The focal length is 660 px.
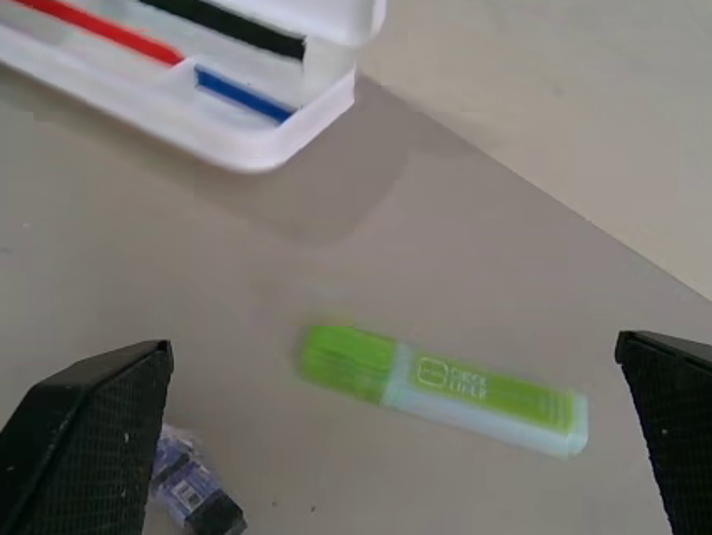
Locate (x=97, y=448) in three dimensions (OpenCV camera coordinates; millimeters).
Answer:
(-29, 20, 72)

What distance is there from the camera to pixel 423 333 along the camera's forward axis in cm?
26.1

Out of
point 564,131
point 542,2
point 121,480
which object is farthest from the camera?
point 542,2

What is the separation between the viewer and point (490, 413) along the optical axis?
232 millimetres

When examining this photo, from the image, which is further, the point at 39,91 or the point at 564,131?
the point at 564,131

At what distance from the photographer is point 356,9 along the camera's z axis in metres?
0.288

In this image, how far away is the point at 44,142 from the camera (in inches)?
10.94

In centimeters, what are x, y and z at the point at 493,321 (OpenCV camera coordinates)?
(5.7, 2.3, 27.2)

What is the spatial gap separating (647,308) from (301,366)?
16.1 cm

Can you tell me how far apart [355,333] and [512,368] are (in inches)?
2.63

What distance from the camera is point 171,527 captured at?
192 mm

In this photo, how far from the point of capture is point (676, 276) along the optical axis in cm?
31.8

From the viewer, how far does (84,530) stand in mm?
67

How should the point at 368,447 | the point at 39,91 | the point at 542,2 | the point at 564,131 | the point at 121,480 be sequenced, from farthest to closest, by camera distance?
the point at 542,2, the point at 564,131, the point at 39,91, the point at 368,447, the point at 121,480

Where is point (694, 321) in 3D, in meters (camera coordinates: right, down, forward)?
(0.152, 0.025, 0.296)

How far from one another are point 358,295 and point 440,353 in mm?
40

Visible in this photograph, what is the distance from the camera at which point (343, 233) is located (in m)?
0.283

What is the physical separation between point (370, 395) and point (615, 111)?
26.9 centimetres

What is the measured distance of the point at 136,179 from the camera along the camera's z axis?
27.4cm

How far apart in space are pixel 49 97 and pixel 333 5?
0.132m

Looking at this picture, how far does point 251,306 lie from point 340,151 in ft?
0.320

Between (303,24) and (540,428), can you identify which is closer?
(540,428)

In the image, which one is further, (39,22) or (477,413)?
(39,22)
